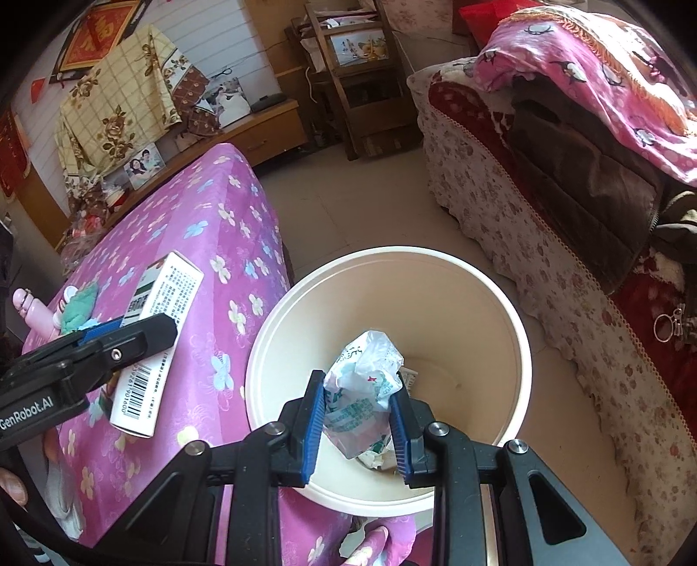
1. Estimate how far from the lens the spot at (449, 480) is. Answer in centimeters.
The range from the camera to the spot at (449, 480) is 5.4 centimeters.
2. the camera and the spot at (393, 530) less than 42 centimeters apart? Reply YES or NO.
YES
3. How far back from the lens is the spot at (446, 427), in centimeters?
The depth of the spot at (446, 427) is 7.7 centimeters.
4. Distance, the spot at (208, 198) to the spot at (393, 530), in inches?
The actual distance between the spot at (208, 198) and the spot at (393, 530) is close to 20.6 inches.
